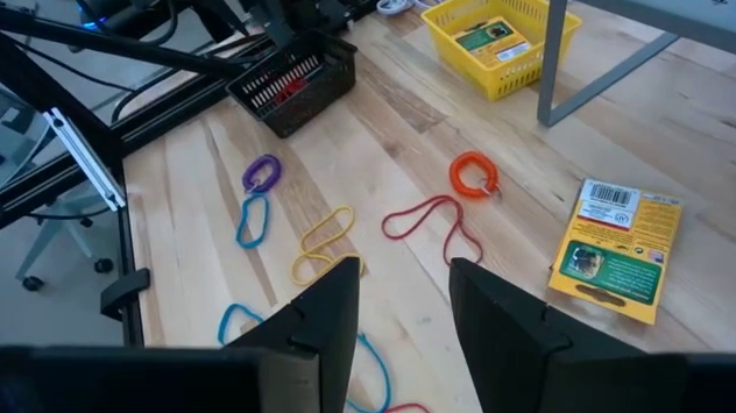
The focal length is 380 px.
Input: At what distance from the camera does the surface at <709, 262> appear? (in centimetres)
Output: It's about 27.8 centimetres away.
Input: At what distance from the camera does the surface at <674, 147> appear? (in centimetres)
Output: It's about 33.7 centimetres away.
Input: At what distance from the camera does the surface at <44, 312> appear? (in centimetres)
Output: It's about 163.9 centimetres away.
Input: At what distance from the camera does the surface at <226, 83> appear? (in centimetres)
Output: It's about 58.9 centimetres away.
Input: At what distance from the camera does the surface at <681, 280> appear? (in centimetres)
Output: It's about 27.7 centimetres away.
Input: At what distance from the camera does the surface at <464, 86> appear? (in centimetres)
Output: It's about 45.8 centimetres away.
